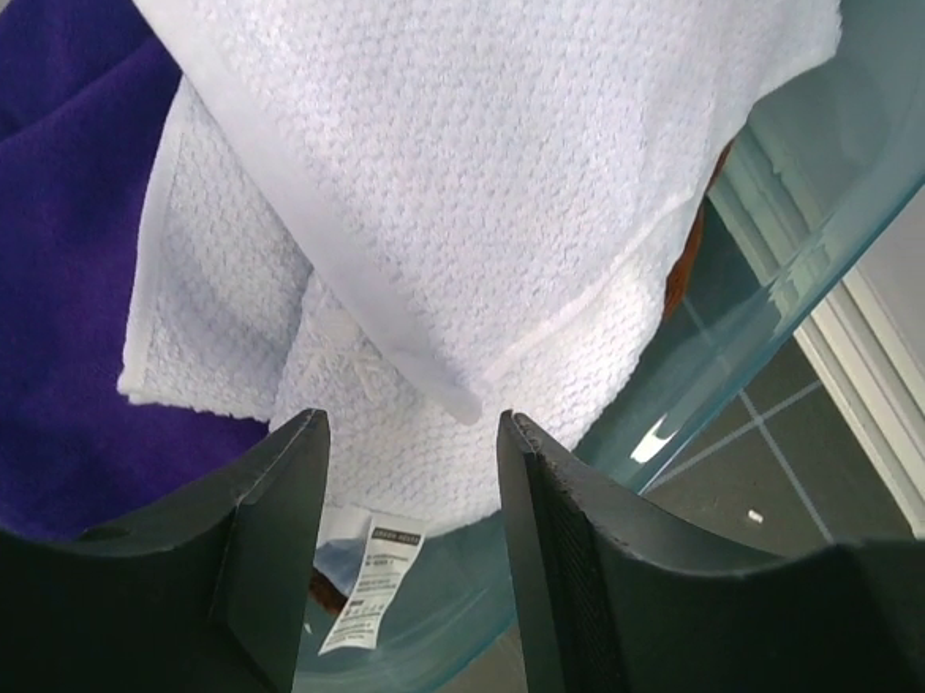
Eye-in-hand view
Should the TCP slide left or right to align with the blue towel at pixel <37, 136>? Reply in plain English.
Hmm, left.
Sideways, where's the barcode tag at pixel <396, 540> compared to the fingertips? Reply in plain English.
0.6 cm to the left to line up with the barcode tag at pixel <396, 540>.
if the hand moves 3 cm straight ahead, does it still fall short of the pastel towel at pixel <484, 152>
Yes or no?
yes
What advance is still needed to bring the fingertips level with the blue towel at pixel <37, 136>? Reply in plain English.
9.3 cm forward.
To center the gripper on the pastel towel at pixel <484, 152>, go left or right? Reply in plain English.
Right, no doubt.
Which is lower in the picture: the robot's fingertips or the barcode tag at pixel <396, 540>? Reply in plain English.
The barcode tag at pixel <396, 540> is lower in the picture.
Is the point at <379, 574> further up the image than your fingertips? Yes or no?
No.
